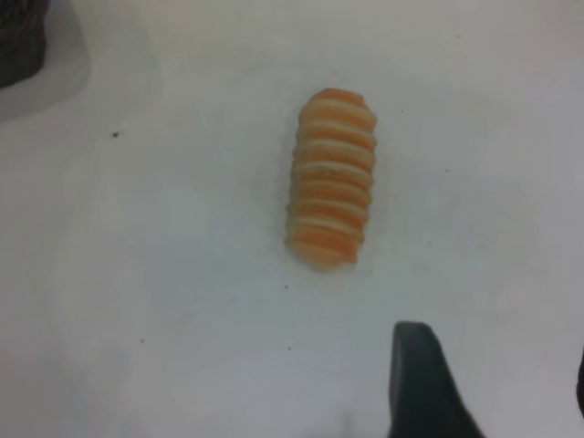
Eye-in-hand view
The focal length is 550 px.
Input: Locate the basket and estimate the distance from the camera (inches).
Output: The camera can't see the basket from here.
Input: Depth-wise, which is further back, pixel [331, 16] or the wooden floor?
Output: I can't see the wooden floor here.
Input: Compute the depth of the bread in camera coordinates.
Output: About 16.0 inches
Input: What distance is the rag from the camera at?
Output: I don't see a rag.
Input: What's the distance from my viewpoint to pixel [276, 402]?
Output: About 15.3 inches
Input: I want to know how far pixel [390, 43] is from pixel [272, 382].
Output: About 12.3 inches
